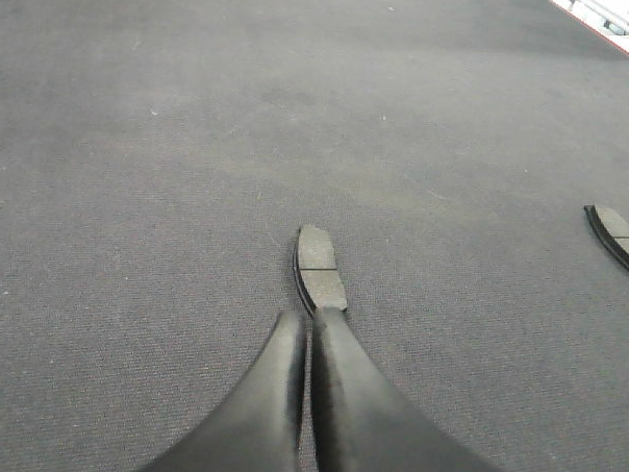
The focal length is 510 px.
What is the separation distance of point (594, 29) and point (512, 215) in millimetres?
782

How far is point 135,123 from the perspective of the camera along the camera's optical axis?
54.6 cm

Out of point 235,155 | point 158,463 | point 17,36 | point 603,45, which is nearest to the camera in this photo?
point 158,463

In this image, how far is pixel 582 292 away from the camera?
0.480 metres

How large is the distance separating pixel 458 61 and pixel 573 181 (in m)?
0.314

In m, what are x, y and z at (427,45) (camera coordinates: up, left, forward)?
(0.323, -0.191, 0.862)

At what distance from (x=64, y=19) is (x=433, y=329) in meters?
0.637

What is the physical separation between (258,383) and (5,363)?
31.6 cm

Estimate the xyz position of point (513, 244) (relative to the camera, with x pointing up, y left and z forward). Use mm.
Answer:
(-8, -197, 513)

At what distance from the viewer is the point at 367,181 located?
0.546 m

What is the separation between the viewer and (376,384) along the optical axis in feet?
0.277

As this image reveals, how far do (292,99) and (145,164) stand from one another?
0.225 meters

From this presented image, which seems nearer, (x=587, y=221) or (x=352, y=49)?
(x=587, y=221)

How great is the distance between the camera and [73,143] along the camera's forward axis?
0.503 m

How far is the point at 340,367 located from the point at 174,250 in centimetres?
35.7

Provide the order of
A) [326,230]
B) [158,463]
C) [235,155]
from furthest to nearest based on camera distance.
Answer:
[235,155]
[326,230]
[158,463]

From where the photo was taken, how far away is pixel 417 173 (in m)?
0.573

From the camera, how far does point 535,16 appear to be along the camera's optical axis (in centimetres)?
109.1

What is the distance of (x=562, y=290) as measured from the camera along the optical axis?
47.8 centimetres

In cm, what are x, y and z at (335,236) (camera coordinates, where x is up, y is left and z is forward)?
(0.0, -2.0, 47.5)

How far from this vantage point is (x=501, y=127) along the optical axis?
689 millimetres

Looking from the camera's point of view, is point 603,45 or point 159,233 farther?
point 603,45

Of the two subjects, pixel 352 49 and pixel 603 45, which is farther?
pixel 603 45
